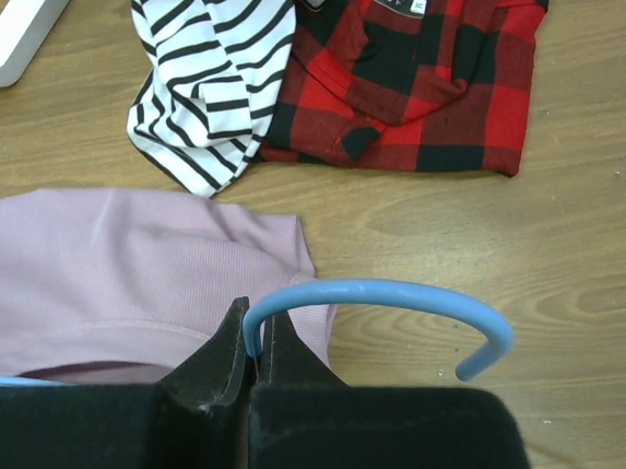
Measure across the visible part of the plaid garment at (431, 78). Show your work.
Physical size ≈ 15.8 cm
Edges: (287, 71), (530, 83)
Apparent size = √((530 − 287)² + (83 − 71)²) = 243 px
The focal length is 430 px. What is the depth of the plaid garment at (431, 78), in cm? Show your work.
Distance = focal length × physical size ÷ apparent size = 430 × 15.8 ÷ 243 = 28.0 cm
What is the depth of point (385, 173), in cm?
29.5
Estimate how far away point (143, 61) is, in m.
0.34
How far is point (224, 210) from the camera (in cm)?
28.9
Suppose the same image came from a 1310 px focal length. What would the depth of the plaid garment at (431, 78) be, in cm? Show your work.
Distance = focal length × physical size ÷ apparent size = 1310 × 15.8 ÷ 243 = 85.2 cm
